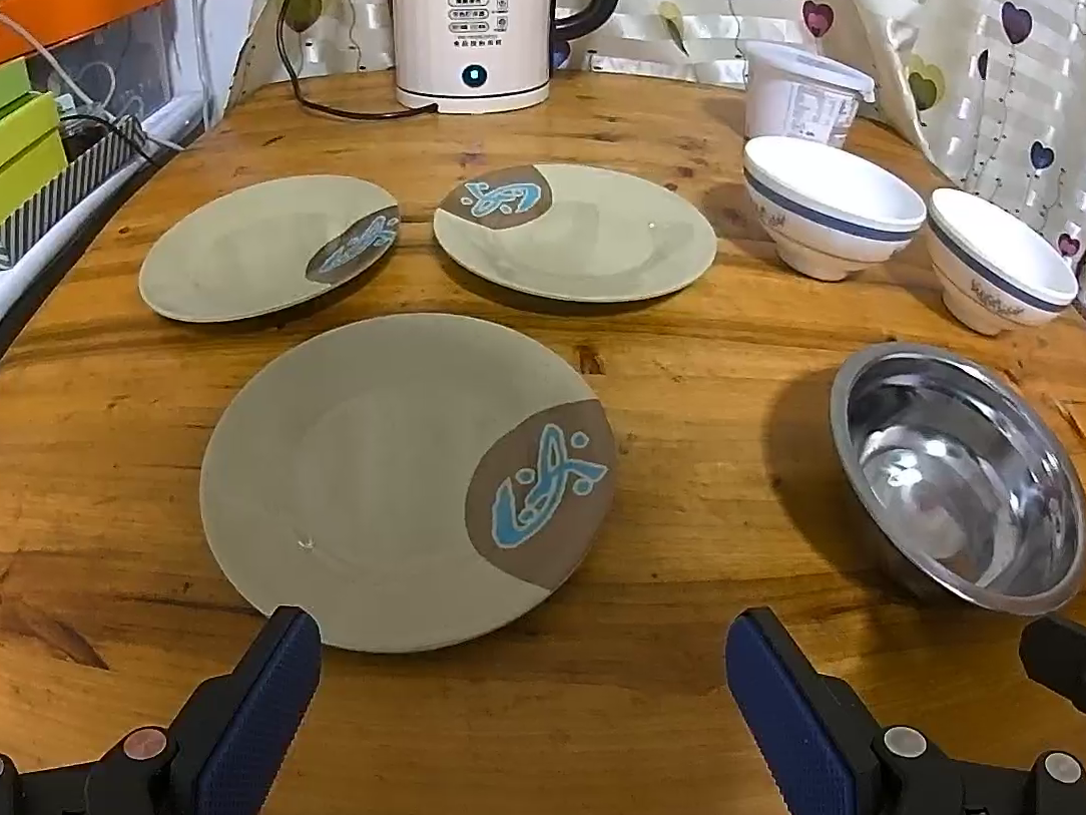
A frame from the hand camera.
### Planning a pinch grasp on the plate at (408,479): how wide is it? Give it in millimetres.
147 millimetres

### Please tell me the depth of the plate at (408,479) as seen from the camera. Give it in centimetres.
21.7 centimetres

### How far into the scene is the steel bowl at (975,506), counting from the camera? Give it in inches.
8.3 inches

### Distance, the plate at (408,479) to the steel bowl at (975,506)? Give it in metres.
0.236 metres

